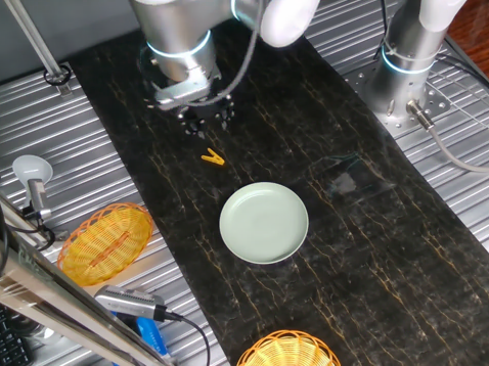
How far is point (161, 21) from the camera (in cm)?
64.4
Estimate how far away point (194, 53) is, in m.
0.728
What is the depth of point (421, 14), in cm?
92.8
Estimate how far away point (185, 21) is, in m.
0.659
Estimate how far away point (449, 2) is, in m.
0.902
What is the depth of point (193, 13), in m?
0.655
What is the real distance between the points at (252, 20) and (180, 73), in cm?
16.3
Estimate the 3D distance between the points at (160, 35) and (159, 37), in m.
0.006
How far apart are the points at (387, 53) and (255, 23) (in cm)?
50.8
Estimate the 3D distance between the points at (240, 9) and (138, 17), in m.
0.143
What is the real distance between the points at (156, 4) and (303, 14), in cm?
19.8
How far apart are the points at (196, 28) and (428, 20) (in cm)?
49.2
